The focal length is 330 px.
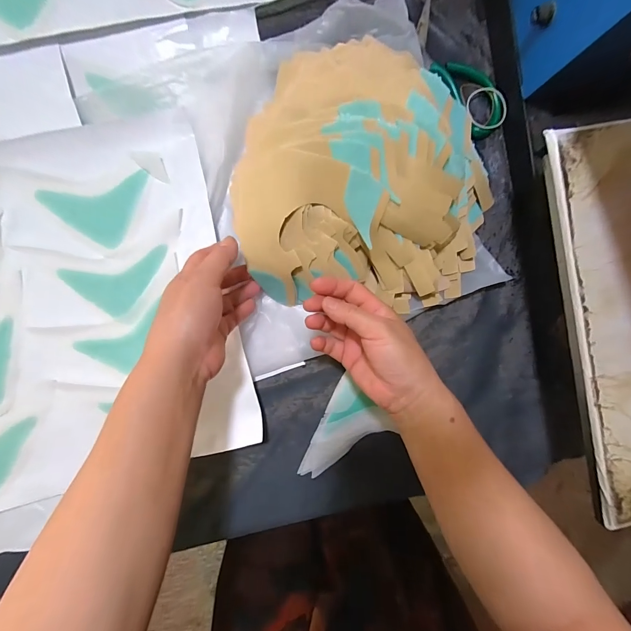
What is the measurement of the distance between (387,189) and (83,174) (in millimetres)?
327

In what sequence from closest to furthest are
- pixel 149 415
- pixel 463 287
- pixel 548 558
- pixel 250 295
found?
pixel 149 415, pixel 548 558, pixel 250 295, pixel 463 287

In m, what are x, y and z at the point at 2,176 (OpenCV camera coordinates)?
(-0.332, -0.147, 0.345)

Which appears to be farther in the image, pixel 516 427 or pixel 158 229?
pixel 516 427

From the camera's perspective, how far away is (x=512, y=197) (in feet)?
1.345

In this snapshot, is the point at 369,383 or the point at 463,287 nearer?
the point at 369,383

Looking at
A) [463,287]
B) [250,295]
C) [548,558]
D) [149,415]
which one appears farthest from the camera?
[463,287]

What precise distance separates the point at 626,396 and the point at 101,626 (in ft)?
1.455

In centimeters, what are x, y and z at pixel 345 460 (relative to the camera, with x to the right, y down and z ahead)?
(3.9, 18.7, 42.1)

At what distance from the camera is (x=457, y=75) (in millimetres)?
391

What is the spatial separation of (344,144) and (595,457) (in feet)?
1.266

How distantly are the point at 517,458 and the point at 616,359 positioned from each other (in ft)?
0.617

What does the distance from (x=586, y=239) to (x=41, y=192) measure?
0.556 meters

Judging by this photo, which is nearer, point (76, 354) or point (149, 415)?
point (149, 415)

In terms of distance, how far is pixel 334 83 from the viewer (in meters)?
0.310

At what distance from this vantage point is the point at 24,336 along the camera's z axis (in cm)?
36.4

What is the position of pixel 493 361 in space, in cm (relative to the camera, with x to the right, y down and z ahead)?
(23.1, 5.9, 42.4)

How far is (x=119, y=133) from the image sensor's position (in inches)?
14.12

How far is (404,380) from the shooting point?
0.928 ft

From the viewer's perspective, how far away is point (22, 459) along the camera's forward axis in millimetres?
366

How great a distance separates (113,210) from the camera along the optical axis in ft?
1.197

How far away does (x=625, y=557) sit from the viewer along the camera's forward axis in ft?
4.390

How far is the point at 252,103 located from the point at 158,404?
323mm
